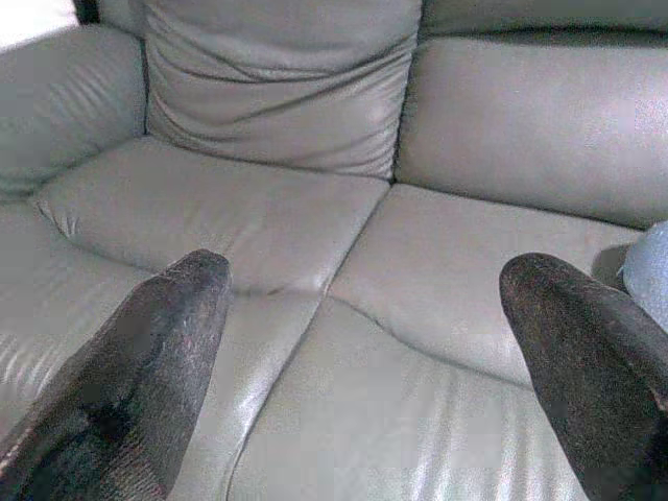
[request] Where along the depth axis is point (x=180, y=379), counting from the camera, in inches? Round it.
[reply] Roughly 3 in from the viewpoint.
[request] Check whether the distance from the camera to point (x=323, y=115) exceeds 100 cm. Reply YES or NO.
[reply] NO
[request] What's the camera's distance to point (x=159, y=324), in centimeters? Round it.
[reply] It's about 7 cm away.
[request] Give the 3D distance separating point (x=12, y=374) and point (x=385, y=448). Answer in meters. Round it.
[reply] Roughly 0.41 m in a straight line.
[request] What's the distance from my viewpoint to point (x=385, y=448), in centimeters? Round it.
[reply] Somewhere near 38 cm.
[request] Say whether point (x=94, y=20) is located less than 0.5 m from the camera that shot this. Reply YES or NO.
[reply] NO
